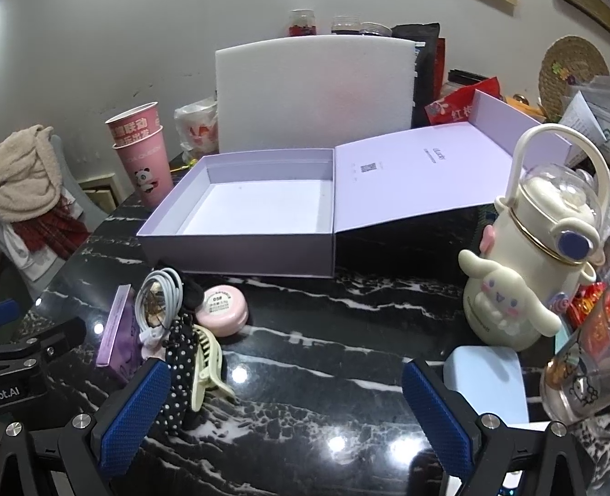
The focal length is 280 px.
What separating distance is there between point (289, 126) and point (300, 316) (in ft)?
1.06

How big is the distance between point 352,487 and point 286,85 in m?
0.50

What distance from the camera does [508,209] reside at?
172 mm

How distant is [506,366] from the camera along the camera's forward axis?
168mm

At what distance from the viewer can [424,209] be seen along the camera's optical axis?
23.1cm

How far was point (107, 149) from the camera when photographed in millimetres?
805

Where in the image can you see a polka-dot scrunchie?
(177, 376)

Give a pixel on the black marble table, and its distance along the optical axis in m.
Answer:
(337, 354), 0.224 m

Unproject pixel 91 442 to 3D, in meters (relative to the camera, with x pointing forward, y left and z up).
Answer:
(0.047, 0.060, -0.053)

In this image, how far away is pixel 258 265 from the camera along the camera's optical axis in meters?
0.29

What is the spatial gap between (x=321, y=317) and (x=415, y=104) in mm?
338

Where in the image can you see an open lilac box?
(245, 206)

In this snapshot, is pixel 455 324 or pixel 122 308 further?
pixel 455 324

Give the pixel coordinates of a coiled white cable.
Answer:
[159, 298]

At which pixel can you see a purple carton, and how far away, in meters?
(118, 330), 0.191 meters

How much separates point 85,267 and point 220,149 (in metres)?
0.32

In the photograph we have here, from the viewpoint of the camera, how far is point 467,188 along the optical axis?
0.23 m

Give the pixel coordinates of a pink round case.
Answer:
(223,309)

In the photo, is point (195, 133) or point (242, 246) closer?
point (242, 246)

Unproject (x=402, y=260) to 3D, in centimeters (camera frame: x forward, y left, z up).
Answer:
(30.6, -11.0, -1.3)

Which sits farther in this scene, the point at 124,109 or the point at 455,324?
the point at 124,109

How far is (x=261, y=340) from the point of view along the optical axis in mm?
238

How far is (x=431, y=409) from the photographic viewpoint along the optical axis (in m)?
0.08
